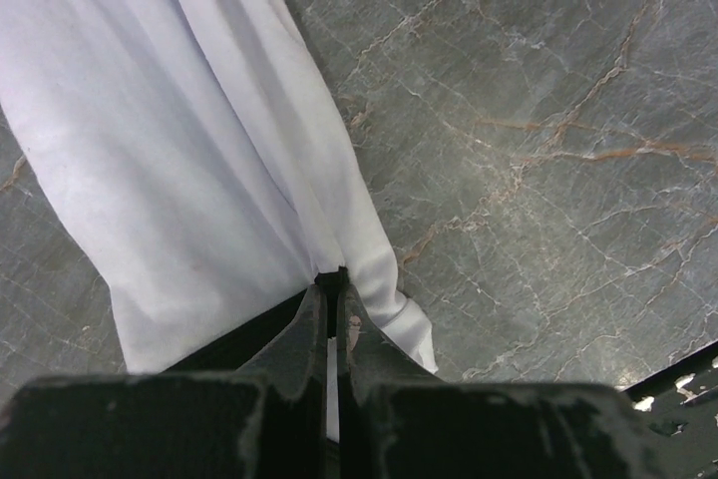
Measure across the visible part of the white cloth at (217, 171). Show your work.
True size ≈ 10.8 cm
Opposite edges: (77, 241), (337, 113)
Size in the image = √((337 − 77)² + (241 − 113)²) = 290 px
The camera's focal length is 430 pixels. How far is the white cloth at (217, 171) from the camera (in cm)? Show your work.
Depth = focal length × true size / size in the image = 430 × 10.8 / 290 = 16.0 cm
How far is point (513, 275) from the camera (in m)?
0.157
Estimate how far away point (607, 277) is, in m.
0.155
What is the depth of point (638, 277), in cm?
15.4
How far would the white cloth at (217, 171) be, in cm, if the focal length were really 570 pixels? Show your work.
Depth = focal length × true size / size in the image = 570 × 10.8 / 290 = 21.2 cm
